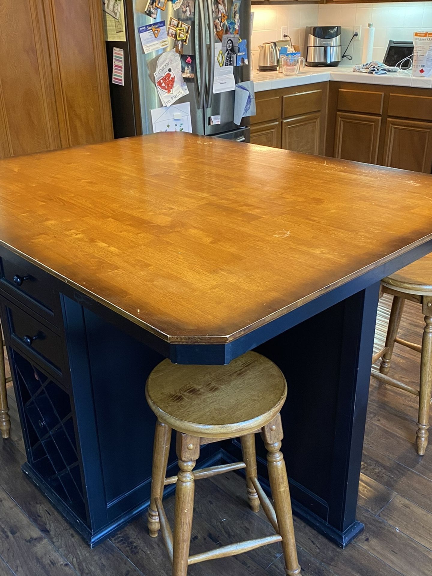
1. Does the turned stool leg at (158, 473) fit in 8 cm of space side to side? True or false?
true
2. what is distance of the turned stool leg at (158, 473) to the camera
236.6 cm
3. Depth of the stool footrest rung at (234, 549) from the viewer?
226.5 cm
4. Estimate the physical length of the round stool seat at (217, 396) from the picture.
36.1 cm
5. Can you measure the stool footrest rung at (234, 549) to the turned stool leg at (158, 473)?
29.6 cm
